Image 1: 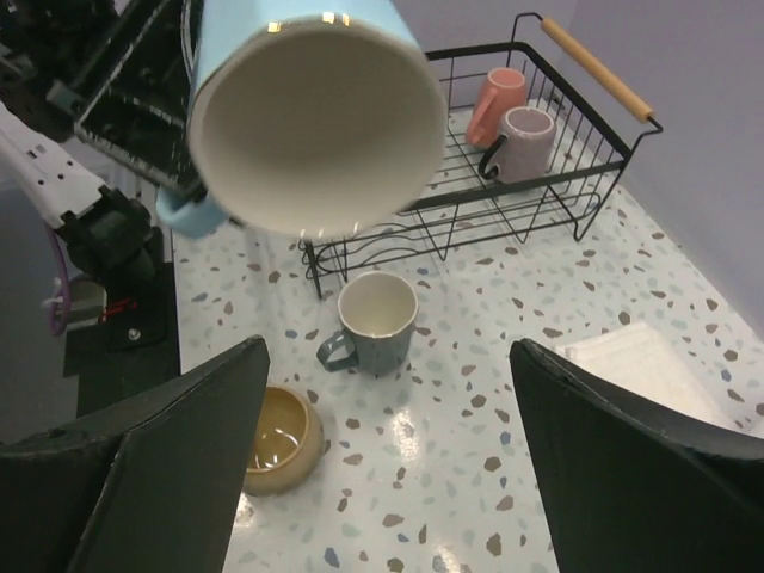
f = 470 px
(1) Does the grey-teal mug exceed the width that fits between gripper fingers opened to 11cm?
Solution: No.
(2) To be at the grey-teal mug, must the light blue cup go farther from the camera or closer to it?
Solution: Farther.
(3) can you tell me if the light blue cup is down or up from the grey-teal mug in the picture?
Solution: Up.
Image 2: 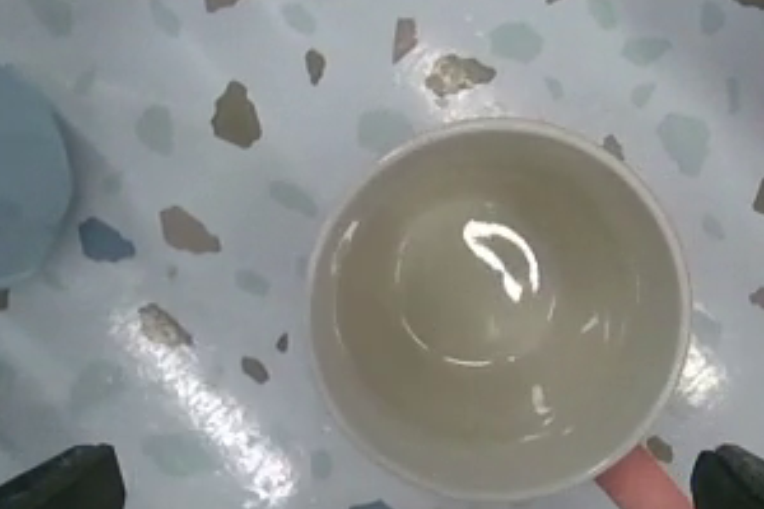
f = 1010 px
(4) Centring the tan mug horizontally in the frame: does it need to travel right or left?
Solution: Left.
